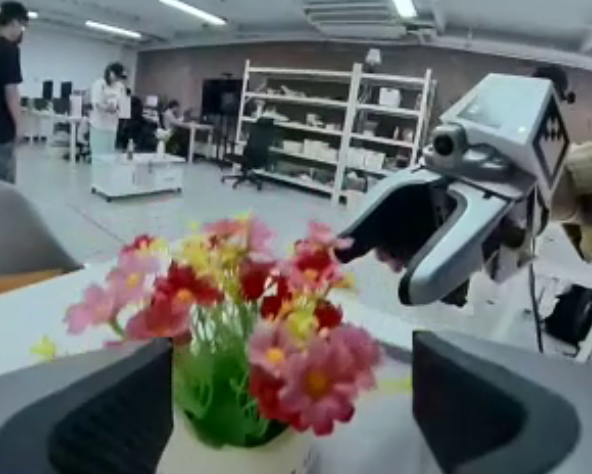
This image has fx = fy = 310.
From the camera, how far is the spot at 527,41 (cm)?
approx. 307.0 centimetres
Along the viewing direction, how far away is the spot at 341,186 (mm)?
approx. 4390 millimetres
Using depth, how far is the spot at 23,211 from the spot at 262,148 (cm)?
approx. 402.3 centimetres
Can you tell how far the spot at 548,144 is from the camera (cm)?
approx. 17.0 centimetres
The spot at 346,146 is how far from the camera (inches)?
approx. 167.0 inches
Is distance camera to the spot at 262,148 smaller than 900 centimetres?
yes
